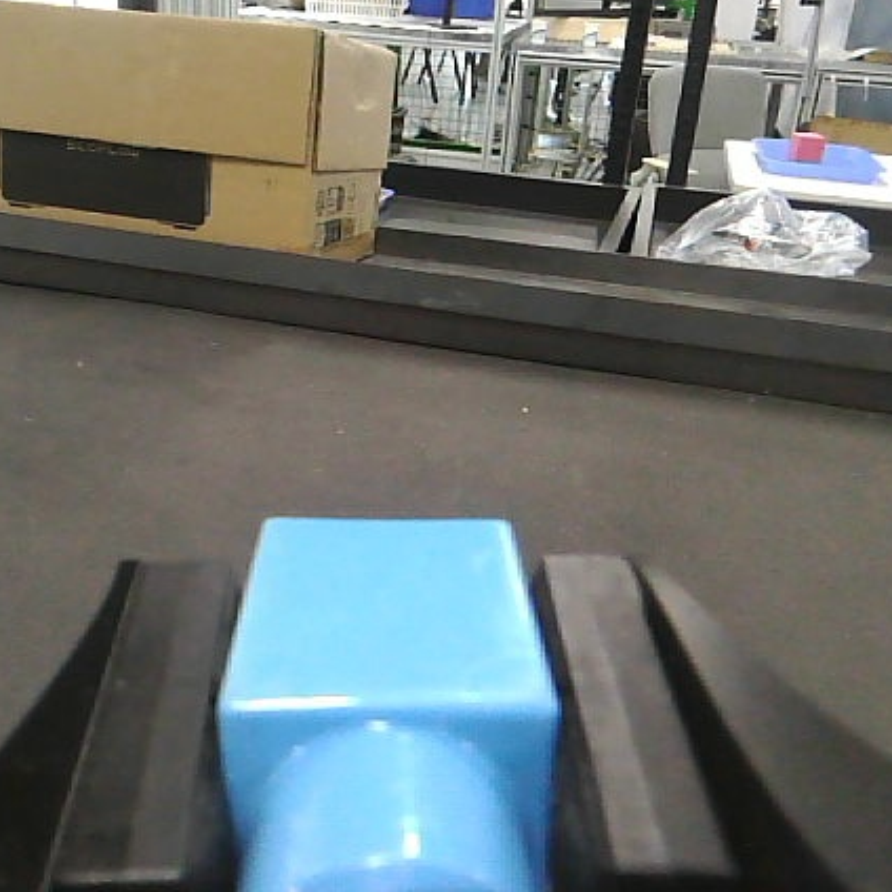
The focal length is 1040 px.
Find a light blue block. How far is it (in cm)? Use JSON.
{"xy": [388, 707], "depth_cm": 8.6}
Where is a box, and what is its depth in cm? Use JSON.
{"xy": [200, 129], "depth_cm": 101.3}
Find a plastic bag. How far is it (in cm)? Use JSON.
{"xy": [752, 228], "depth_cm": 152.7}
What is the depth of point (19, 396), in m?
0.857
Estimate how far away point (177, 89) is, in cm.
100.9
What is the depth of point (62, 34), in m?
1.025
